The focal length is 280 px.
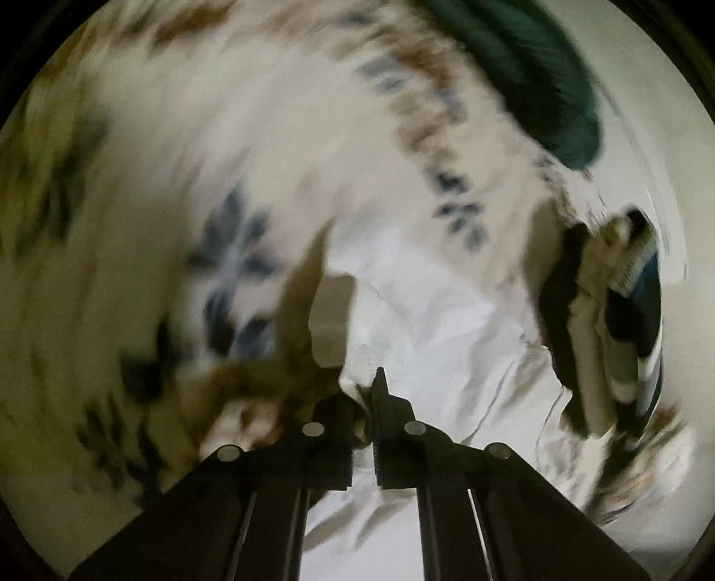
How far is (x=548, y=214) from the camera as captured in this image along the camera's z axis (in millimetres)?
316

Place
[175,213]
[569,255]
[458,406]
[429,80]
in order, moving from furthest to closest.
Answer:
[569,255] → [429,80] → [458,406] → [175,213]

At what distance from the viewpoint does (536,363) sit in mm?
233

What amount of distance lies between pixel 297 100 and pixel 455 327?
200 millimetres

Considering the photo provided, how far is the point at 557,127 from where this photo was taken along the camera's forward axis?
0.287m

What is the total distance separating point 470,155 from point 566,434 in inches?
16.13

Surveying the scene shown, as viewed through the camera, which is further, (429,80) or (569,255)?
(569,255)

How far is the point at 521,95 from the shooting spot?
0.305 m

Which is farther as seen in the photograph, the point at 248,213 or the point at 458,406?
the point at 458,406

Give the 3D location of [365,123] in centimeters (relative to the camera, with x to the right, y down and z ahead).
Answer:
(0.6, -13.2, 17.1)

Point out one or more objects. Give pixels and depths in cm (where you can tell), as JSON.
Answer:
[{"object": "dark green cloth", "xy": [527, 67]}, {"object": "bedspread", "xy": [178, 178], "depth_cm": 10.9}, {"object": "white garment", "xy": [447, 322], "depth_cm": 19.3}]

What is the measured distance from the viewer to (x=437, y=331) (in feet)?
0.623

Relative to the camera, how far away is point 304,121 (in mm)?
147

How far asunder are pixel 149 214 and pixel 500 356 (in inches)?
10.47

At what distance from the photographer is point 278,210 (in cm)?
13.4

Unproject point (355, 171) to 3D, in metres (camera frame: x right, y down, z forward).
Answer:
(-0.001, -0.082, 0.160)

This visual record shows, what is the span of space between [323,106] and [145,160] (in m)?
0.123

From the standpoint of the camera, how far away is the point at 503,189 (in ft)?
0.821
